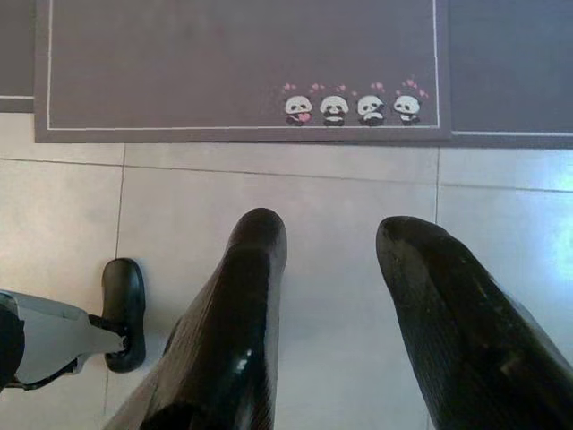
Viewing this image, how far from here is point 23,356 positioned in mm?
359

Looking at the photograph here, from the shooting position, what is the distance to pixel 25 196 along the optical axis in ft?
2.124

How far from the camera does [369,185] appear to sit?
0.619 meters

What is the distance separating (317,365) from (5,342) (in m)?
0.445

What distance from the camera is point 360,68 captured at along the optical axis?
24.15 inches

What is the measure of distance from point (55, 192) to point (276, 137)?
16.16 inches

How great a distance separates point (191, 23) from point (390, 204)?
47.0 centimetres

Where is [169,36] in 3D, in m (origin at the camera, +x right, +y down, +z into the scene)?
(-0.206, -0.307, 0.631)

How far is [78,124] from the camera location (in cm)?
64.1

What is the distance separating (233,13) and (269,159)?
0.263 m

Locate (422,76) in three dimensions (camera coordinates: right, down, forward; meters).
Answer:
(0.231, -0.229, 0.610)

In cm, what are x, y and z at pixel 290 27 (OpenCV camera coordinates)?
(0.7, -31.7, 62.0)

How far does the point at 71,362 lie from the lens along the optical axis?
0.443 meters

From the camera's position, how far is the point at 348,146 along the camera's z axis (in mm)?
618

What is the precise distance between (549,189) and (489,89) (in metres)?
0.201

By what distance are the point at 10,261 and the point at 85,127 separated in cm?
27.6

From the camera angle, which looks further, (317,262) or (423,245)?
(317,262)

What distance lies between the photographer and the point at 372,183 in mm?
619

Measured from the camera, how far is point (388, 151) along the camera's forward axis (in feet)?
2.024
